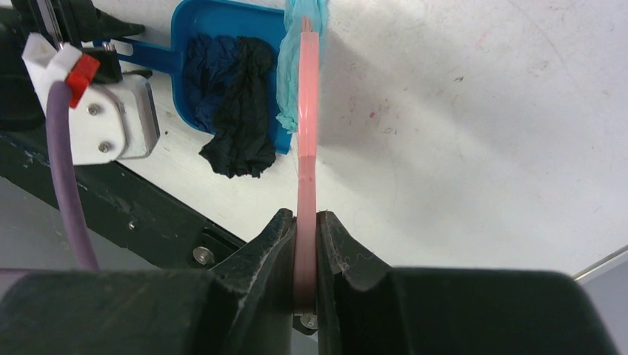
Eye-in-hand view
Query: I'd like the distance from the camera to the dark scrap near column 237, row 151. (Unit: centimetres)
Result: 30.3 centimetres
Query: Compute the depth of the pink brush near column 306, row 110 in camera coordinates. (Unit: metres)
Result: 0.158 metres
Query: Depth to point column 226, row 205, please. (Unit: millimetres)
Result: 372 millimetres
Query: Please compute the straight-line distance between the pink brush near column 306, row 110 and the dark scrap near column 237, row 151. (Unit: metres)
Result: 0.160 metres
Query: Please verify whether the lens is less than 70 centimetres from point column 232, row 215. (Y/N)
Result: Y
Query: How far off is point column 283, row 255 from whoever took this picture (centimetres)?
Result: 9.2 centimetres
